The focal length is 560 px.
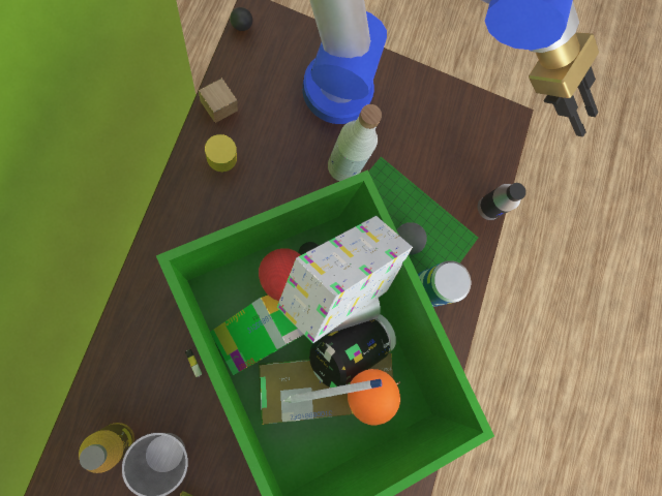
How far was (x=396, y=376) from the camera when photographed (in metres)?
0.943

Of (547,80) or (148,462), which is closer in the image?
(547,80)

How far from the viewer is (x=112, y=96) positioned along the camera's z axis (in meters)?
1.025

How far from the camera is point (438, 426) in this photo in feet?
2.800

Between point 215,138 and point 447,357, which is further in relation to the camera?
point 215,138

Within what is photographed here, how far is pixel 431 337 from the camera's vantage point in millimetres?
769

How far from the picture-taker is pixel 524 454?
6.020ft

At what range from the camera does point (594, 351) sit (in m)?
1.934

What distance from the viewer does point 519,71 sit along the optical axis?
2090mm

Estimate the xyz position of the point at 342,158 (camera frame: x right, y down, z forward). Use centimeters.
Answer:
(2.0, -14.4, 89.3)

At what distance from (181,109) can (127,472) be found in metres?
0.994

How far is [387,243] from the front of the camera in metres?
0.729

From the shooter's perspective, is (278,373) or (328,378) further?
(278,373)

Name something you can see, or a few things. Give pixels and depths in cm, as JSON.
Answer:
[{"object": "bottle", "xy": [355, 144], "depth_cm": 83.9}, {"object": "box", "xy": [341, 277], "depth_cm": 65.9}, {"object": "can", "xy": [446, 282], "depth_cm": 86.0}]

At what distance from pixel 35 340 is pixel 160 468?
403 mm

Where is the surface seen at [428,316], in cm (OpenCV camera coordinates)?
(13.3, 9.3, 74.6)

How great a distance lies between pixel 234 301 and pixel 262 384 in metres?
0.152

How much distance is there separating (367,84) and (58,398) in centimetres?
105.4
